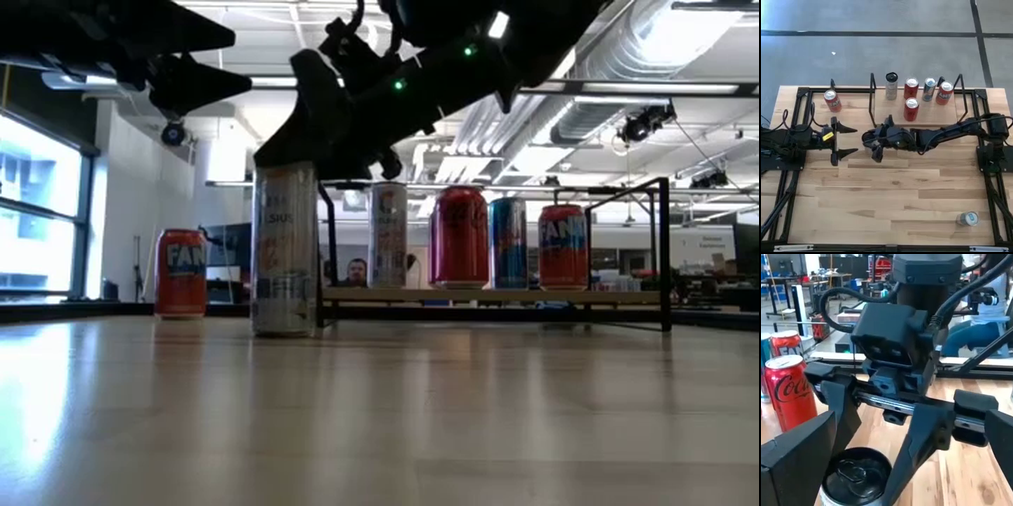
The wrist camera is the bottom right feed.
What movement along the gripper's own three axes takes its tips to the silver can seen at (853,477)?
Left 1.5 inches, down 2.8 inches, forward 1.5 inches
